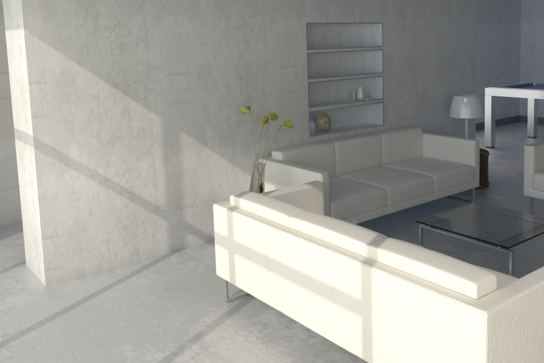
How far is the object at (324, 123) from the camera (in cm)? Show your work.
Edge pixels: (323, 112), (323, 132)
Physical size: about 18.2 cm
Size in the image = 132 - 112 = 20 px
Focal length: about 580 px
Depth = focal length * physical size / size in the image = 580 * 18.2 / 20 = 527.8 cm
